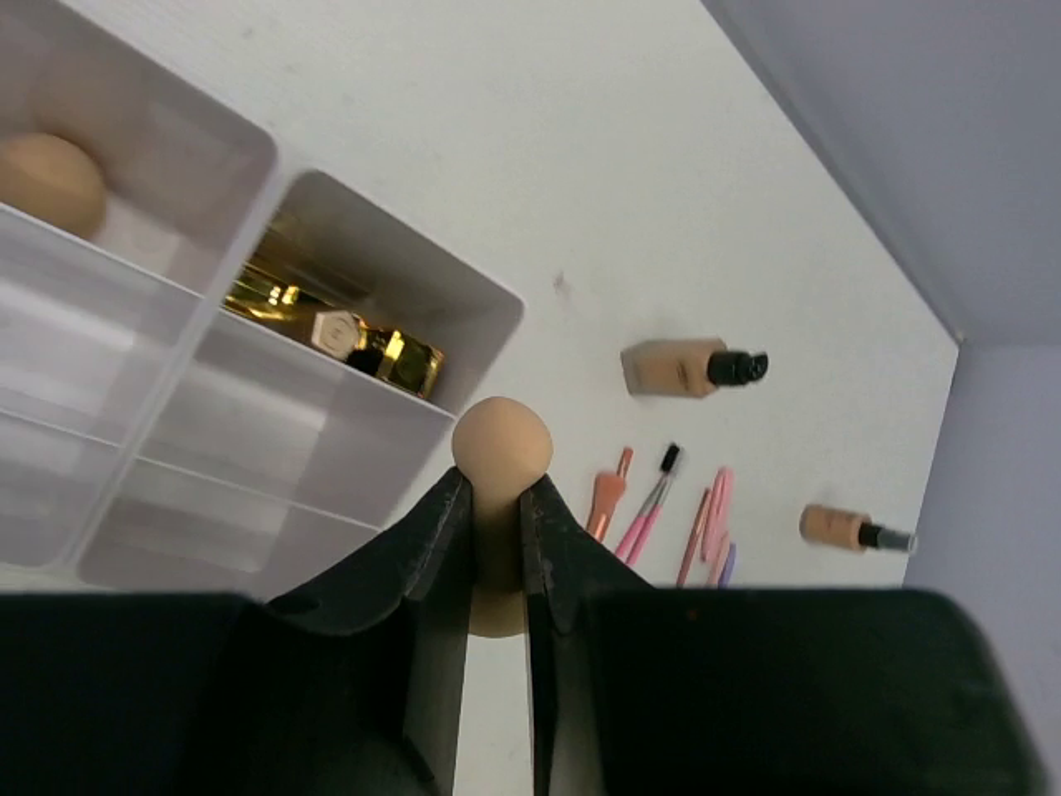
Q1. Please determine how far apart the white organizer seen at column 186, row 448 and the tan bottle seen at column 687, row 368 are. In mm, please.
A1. around 283 mm

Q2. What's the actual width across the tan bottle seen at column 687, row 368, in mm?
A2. around 36 mm

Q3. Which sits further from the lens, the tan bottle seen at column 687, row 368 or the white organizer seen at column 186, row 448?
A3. the tan bottle

